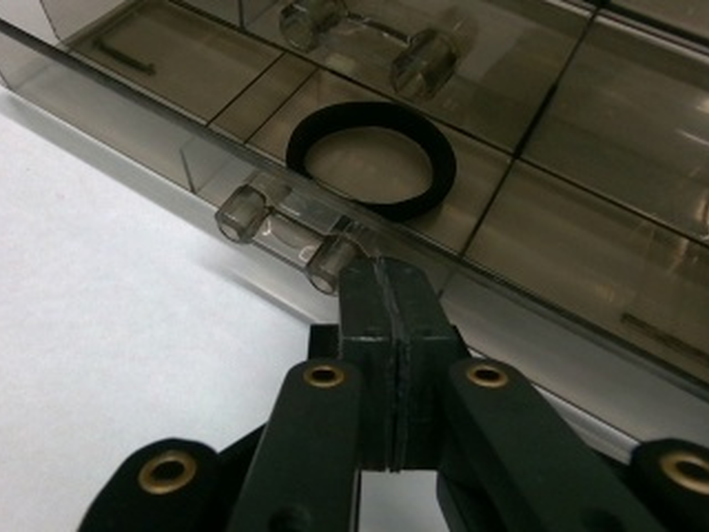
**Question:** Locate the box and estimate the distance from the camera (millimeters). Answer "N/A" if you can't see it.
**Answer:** <577, 167>, 97 mm

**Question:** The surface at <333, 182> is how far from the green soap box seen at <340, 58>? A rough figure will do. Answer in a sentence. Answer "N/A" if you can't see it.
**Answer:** N/A

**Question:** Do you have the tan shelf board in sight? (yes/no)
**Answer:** no

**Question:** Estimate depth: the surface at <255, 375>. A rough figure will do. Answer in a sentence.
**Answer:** That's 112 mm.

